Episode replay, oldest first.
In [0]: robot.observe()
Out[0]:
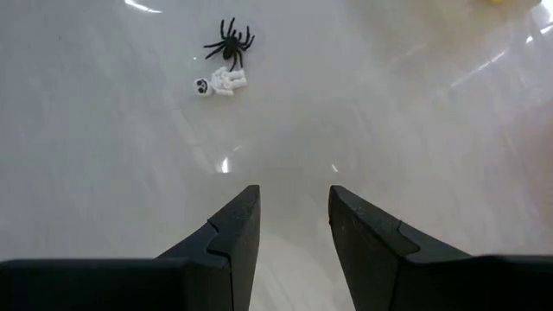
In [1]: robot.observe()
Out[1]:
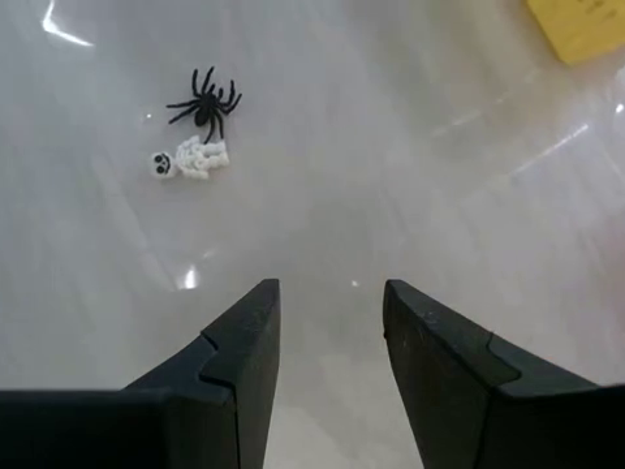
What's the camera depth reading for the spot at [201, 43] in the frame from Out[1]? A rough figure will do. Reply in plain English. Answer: Around 20 cm.
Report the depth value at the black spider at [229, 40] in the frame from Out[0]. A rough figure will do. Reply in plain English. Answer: Maybe 19 cm.
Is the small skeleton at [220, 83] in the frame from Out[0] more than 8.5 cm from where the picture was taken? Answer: yes
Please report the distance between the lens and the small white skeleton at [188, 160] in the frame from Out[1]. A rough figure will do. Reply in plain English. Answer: 19 cm or so.
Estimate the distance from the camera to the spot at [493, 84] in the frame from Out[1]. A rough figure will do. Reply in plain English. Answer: The depth is 21 cm.
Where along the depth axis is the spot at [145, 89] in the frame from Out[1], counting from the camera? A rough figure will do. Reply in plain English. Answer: Depth: 20 cm.
